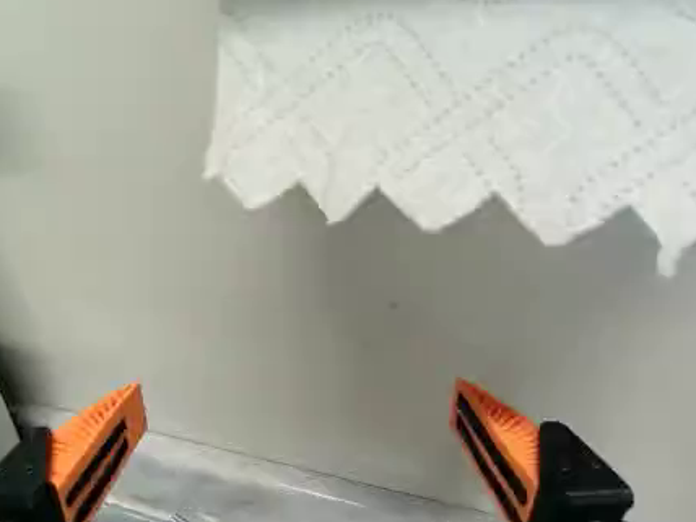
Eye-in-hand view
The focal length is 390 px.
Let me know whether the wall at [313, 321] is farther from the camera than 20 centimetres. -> yes
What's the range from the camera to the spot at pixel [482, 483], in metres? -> approx. 0.359 metres
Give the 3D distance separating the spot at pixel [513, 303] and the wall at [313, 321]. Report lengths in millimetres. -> approx. 154 millimetres
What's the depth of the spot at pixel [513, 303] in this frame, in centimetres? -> approx. 30.1 centimetres
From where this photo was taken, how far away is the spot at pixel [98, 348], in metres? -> approx. 0.387 metres
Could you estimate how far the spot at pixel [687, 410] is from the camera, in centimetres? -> approx. 30.8 centimetres
